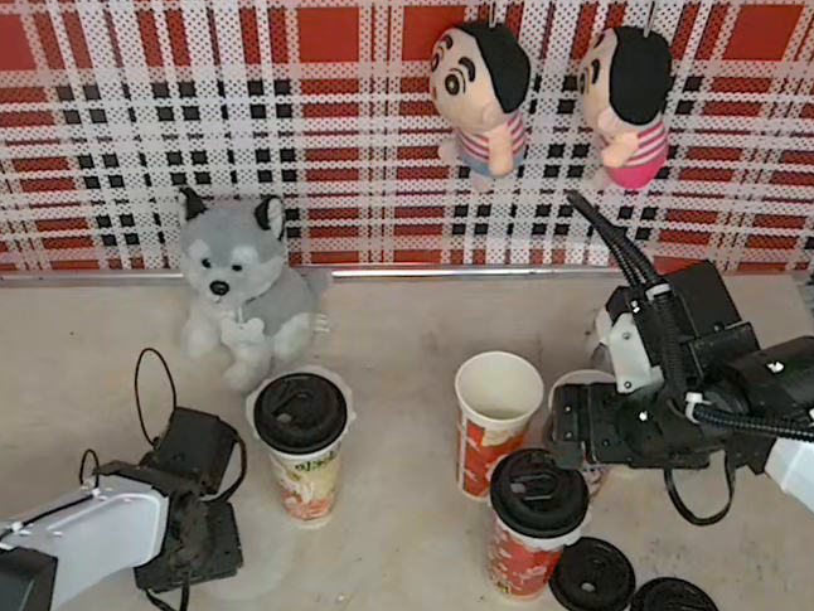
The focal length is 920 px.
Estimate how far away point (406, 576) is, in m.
0.954
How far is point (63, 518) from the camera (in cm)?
58.7
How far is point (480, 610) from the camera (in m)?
0.936
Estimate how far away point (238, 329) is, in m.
1.067
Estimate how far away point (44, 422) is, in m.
1.097
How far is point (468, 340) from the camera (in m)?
1.184
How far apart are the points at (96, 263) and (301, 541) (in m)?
0.534
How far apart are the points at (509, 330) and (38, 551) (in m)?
0.768
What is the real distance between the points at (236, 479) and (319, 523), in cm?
17.3
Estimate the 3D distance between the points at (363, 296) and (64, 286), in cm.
41.3
